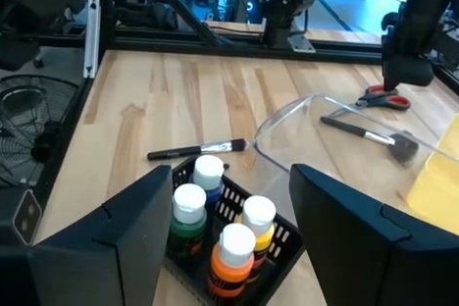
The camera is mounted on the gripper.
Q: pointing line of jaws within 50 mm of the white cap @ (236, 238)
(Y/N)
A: N
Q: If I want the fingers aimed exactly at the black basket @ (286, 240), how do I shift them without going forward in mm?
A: Right: 66 mm, then down: 159 mm
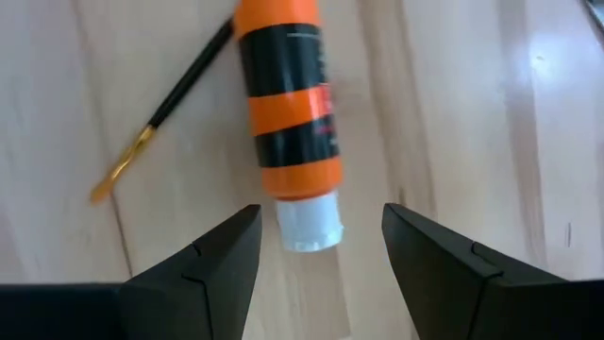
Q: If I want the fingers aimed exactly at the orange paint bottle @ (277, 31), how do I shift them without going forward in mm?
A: Left: 19 mm, then up: 63 mm
